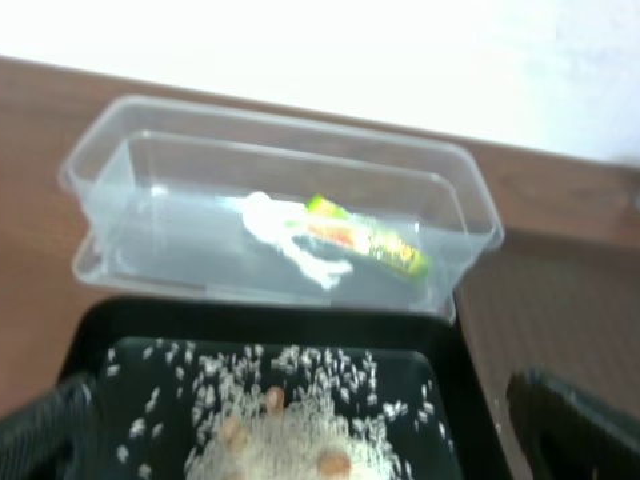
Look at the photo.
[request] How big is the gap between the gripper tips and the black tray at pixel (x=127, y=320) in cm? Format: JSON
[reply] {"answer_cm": 25.4}
